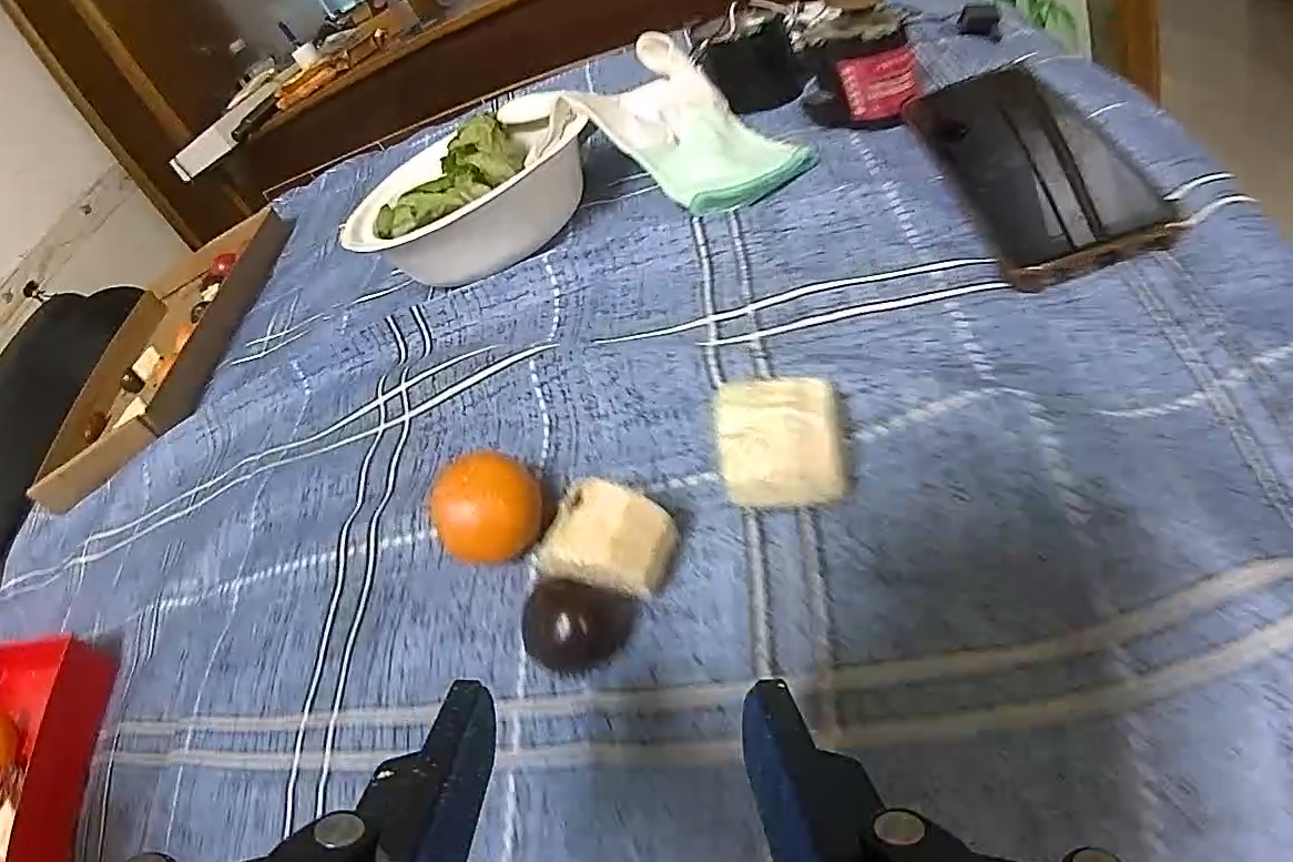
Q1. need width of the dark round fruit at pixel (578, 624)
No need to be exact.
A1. 3 cm

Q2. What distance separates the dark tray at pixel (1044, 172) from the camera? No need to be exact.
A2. 20 cm

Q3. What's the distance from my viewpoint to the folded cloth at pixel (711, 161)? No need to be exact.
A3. 28 cm

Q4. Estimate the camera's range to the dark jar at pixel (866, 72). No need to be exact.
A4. 26 cm

